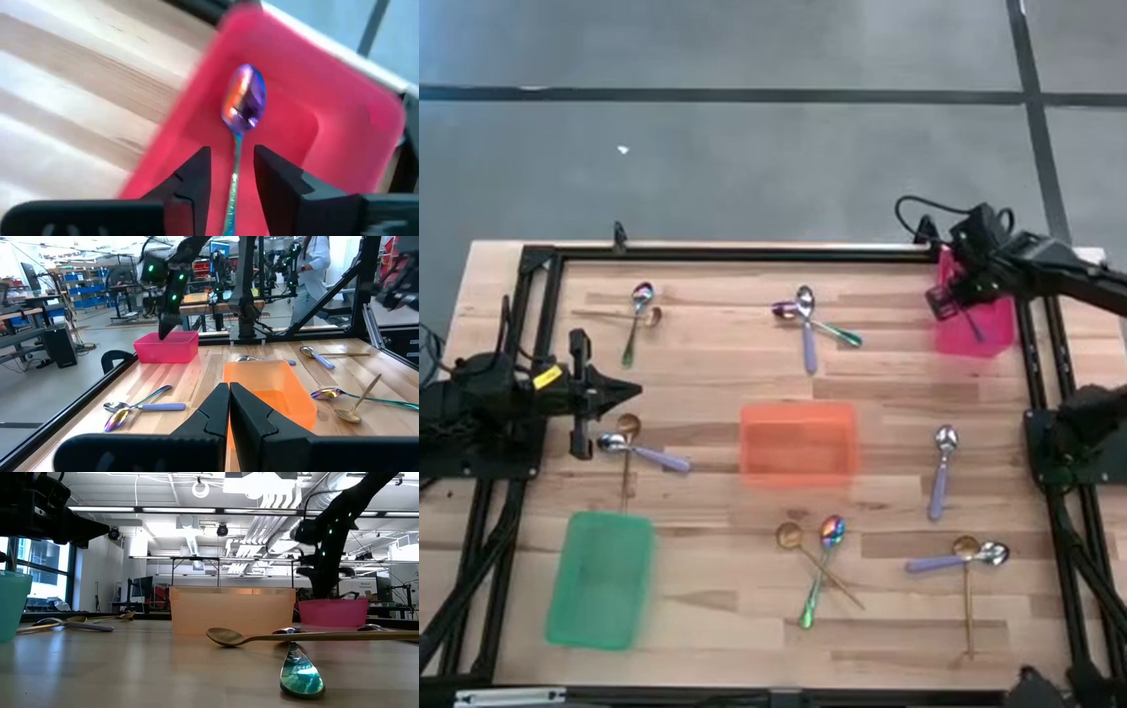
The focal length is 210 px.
Compute the up-down displacement of the iridescent spoon located at (242,112) from the gripper's pointing axis in the end effector's frame. Use cm. Up by 0.4 cm.
Give the lateral move that would center the gripper on the pink tray located at (340,124). Use cm. Right by 9.9 cm.
remaining end effector advance to the pink tray located at (340,124)? Use cm. 7.3 cm.
would 2 cm of forward travel leave the gripper short of the iridescent spoon located at (242,112) Yes.
To center the gripper on the iridescent spoon located at (242,112), go left or right? Right.
